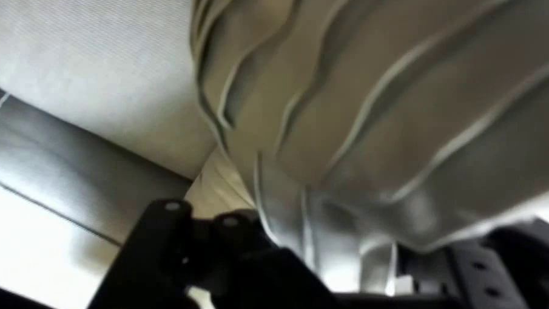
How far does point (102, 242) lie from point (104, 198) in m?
0.047

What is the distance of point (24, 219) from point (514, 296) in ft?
1.509

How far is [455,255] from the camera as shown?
103 millimetres

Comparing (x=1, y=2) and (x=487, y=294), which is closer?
(x=487, y=294)

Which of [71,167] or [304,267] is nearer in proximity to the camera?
[304,267]

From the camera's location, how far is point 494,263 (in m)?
0.102

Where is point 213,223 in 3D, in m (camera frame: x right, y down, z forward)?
(-0.016, 0.019, 0.119)

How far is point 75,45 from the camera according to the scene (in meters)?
0.367

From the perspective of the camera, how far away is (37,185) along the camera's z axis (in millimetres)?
425

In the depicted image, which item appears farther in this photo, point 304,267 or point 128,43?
point 128,43

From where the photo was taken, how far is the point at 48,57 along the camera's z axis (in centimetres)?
37.6

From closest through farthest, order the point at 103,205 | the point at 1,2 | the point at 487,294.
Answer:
the point at 487,294, the point at 1,2, the point at 103,205

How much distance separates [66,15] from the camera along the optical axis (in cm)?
34.9

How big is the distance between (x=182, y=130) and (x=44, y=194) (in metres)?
0.153

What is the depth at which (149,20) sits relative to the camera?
0.347 meters

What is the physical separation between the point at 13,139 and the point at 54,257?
0.449 ft

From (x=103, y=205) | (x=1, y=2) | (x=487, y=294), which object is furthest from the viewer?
(x=103, y=205)

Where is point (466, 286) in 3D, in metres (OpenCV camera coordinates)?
(0.038, 0.027, 0.092)

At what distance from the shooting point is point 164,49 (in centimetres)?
36.2

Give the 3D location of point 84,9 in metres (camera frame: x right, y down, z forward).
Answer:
(-0.151, -0.115, 0.344)

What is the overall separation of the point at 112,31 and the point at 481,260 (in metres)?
0.334

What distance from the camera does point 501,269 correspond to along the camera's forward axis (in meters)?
0.100

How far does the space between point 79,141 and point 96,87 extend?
0.088 metres
